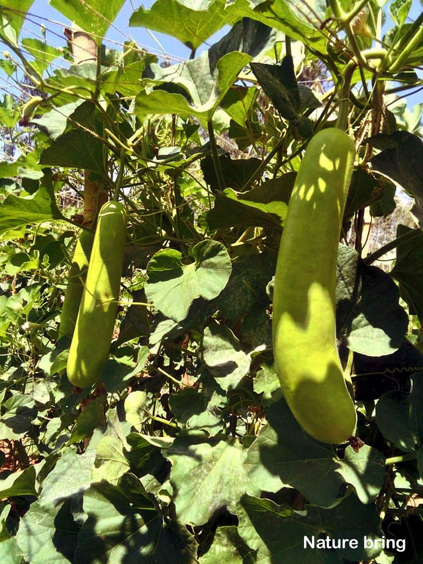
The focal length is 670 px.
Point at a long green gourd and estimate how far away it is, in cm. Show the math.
Position in the image: (313, 292)
Edges: (310, 433), (318, 133)
Apparent span = √((318 - 310)² + (433 - 133)²) = 300 px
Physical span ≈ 36.7 cm
Depth = focal length × physical span / apparent span = 670 × 36.7 / 300 = 82.0 cm
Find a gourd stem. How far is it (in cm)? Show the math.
Position in the image: (215, 156)
Edges: (208, 119), (222, 191)
Apparent span = √((222 - 208)² + (191 - 119)²) = 73 px
Physical span ≈ 11.3 cm
Depth = focal length × physical span / apparent span = 670 × 11.3 / 73 = 103.7 cm
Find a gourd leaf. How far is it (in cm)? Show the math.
Position in the image: (309, 524)
Edges: (238, 528), (382, 534)
Apparent span = √((382 - 238)² + (534 - 528)²) = 144 px
Physical span ≈ 21.5 cm
Depth = focal length × physical span / apparent span = 670 × 21.5 / 144 = 100.0 cm
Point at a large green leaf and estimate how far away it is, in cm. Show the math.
Position in the image: (310, 462)
Edges: (252, 444), (382, 485)
Apparent span = √((382 - 252)² + (485 - 444)²) = 136 px
Physical span ≈ 19.8 cm
Depth = focal length × physical span / apparent span = 670 × 19.8 / 136 = 97.5 cm
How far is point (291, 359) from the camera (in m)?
0.80
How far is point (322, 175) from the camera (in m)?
0.84
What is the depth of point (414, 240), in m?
1.04
